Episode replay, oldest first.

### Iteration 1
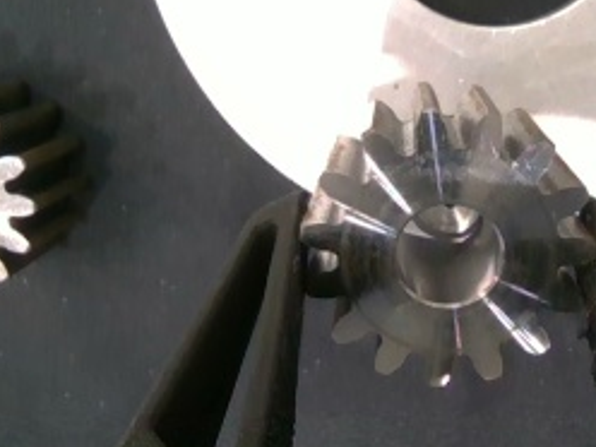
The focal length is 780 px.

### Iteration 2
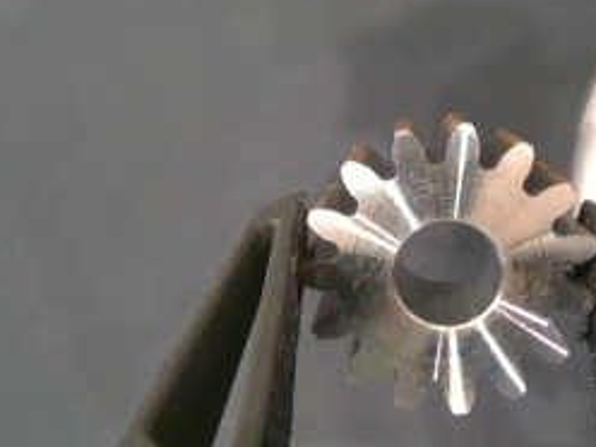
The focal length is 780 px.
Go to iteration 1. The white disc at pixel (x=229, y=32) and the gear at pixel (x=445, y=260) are 7.2cm apart.
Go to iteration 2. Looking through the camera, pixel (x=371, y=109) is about 17.5cm away.
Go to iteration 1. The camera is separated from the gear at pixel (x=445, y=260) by 11.0cm.
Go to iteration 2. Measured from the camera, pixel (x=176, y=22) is 17.8cm away.
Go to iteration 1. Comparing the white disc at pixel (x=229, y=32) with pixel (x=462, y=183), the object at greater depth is the white disc at pixel (x=229, y=32).
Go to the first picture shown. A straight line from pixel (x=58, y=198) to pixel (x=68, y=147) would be 1.1cm long.
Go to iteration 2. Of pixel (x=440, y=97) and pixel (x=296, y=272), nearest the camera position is pixel (x=296, y=272).
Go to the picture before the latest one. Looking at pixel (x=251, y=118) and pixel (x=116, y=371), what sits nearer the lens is pixel (x=251, y=118).
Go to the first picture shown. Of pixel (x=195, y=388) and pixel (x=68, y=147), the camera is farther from pixel (x=68, y=147).
